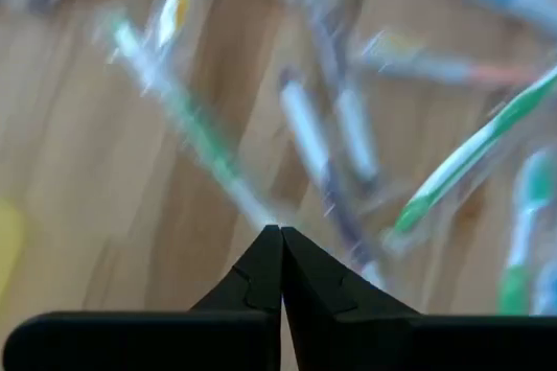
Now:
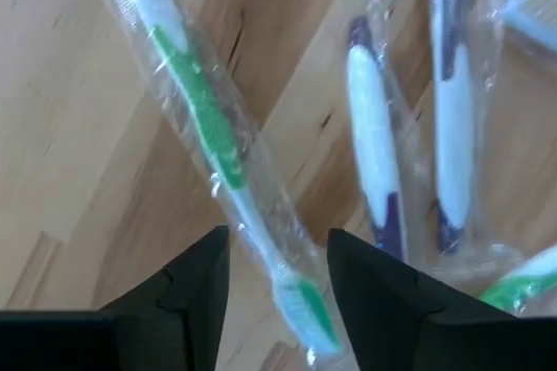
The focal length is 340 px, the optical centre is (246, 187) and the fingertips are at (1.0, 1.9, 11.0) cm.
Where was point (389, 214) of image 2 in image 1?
[331, 173]
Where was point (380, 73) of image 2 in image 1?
[305, 96]
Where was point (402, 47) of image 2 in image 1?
[314, 82]
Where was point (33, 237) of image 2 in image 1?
[101, 241]
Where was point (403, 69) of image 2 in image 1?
[318, 92]
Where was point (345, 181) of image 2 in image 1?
[297, 167]
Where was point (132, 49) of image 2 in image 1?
[154, 107]
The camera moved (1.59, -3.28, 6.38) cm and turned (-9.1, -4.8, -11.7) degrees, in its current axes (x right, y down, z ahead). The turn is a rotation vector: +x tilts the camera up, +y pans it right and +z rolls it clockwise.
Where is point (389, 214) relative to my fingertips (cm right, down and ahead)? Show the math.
In image 1: (331, 173)
Lens distortion: small
With the camera's turn undone = (331, 173) rotated by (9.1, 4.8, 11.7) degrees = (370, 139)
Shift in y = 139 - 214 = -75 px
Pixels from centre = 139 - 187 = -48 px
Depth = (focal length * move down - pixels from centre * move ahead) / shift = (340 * (-3.28) - (-48) * 6.38) / (-75) = (-1115.2 - (-306.24)) / (-75) = -808.96 / (-75) = 10.8 cm
Right of the camera = (x - centre x) * depth / focal length = (389 - 246) * 10.8 / 340 = 4.5 cm
Down from the camera = (y - centre y) * depth / focal length = (214 - 187) * 10.8 / 340 = 0.9 cm
Offset = (right, down, depth) - fingertips = (4.5, 0.9, 10.8) - (1.0, 1.9, 11.0) = (3.5, -1.0, -0.2) cm
Between the fingers? maybe
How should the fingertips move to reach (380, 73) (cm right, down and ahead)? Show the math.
In image 1: (305, 96)
Lens distortion: small
With the camera's turn undone = (305, 96) rotated by (9.1, 4.8, 11.7) degrees = (363, 51)
Shift in y = 51 - 73 = -22 px
Pixels from centre = 51 - 187 = -136 px
Depth = (focal length * move down - pixels from centre * move ahead) / shift = (340 * (-3.28) - (-136) * 6.38) / (-22) = (-1115.2 - (-867.68)) / (-22) = -247.52 / (-22) = 11.3 cm
Right of the camera = (x - centre x) * depth / focal length = (380 - 246) * 11.3 / 340 = 4.5 cm
Down from the camera = (y - centre y) * depth / focal length = (73 - 187) * 11.3 / 340 = -3.8 cm
Offset = (right, down, depth) - fingertips = (4.5, -3.8, 11.3) - (1.0, 1.9, 11.0) = (3.5, -5.7, 0.3) cm
Between the fingers? no
